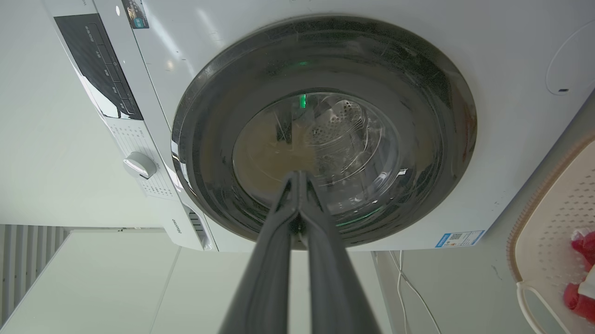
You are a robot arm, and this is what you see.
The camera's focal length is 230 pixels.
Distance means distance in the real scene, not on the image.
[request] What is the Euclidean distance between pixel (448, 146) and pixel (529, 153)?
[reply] Just about 24.2cm.
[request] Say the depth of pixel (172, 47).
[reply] It's roughly 32.9cm from the lens.
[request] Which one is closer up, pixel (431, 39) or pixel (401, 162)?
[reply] I'd say pixel (431, 39).
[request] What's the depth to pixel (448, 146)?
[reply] 37.7cm, roughly.
